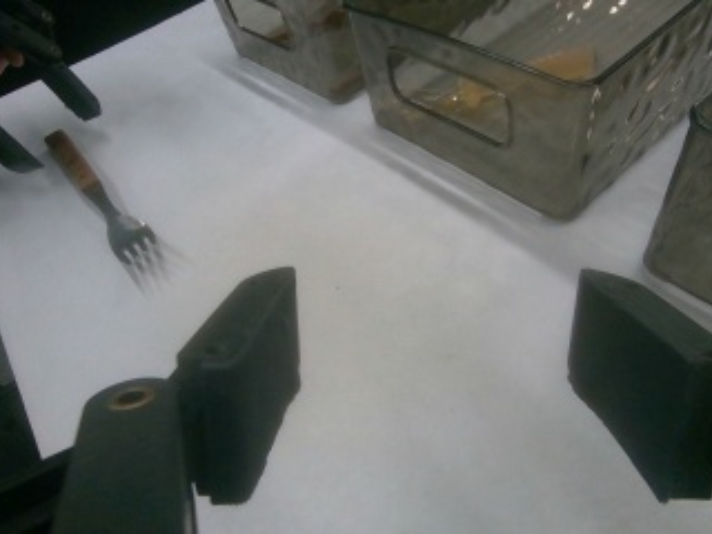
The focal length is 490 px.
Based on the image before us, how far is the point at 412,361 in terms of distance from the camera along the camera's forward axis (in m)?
0.205

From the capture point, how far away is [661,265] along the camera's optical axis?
19.3 centimetres

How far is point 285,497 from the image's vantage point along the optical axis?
0.182 m

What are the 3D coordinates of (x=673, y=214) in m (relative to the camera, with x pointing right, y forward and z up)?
(0.119, 0.173, 0.020)

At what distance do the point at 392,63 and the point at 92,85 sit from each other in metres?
0.318

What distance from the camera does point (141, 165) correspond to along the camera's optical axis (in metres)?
0.347

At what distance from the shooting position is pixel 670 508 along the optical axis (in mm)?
149

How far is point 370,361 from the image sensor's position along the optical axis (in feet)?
0.688

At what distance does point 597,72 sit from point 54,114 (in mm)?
425

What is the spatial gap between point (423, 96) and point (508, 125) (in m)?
0.100

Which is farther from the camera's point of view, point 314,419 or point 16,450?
point 16,450

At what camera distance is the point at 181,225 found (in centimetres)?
29.6

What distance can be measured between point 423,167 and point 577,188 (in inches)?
3.63

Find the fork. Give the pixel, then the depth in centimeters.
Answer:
[105,205], 32.4 centimeters

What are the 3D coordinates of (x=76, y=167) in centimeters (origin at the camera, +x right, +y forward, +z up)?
(-19.3, 35.0, 6.9)

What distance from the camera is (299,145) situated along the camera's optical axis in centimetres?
32.1

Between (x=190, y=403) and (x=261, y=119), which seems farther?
(x=261, y=119)

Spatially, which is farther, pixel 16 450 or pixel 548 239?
pixel 16 450
